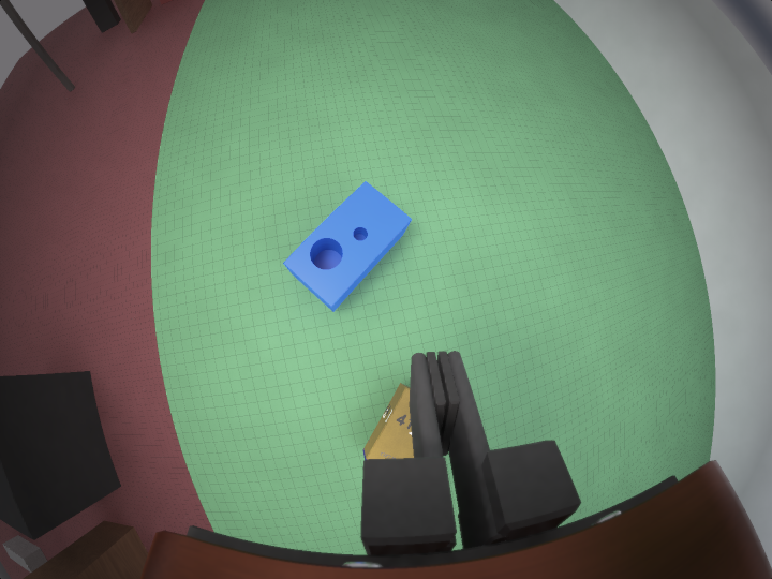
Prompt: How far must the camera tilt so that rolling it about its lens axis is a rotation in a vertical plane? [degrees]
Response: ~78 deg

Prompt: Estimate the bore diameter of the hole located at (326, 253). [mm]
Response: ~21 millimeters

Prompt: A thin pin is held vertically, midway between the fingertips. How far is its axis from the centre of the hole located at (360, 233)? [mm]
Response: ~81 millimeters

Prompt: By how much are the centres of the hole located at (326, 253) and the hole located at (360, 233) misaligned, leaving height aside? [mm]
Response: ~25 millimeters

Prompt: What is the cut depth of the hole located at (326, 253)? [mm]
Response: ~26 millimeters

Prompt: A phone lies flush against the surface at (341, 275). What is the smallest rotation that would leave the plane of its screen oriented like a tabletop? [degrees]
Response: ~0 deg

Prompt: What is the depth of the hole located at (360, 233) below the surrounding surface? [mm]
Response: ~13 millimeters

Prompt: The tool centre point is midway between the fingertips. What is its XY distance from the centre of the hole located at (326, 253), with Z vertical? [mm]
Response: ~76 millimeters

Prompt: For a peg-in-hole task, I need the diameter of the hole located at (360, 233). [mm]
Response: ~9 millimeters

